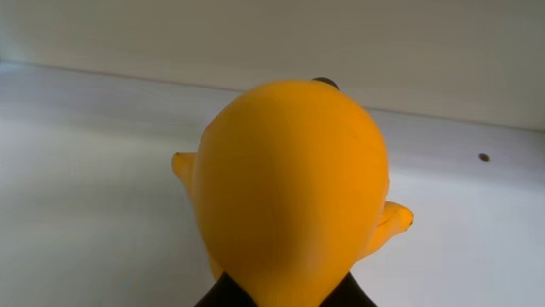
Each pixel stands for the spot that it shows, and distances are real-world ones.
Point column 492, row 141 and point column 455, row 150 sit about 3.6 centimeters from each other.
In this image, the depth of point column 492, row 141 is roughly 27.1 centimeters.
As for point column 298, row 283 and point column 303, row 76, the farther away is point column 303, row 76.
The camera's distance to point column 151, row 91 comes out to 27.9 centimeters.
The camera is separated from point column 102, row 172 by 23.1 centimeters.
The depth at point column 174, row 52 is 25.9 centimeters.
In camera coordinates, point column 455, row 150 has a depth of 26.2 centimeters.
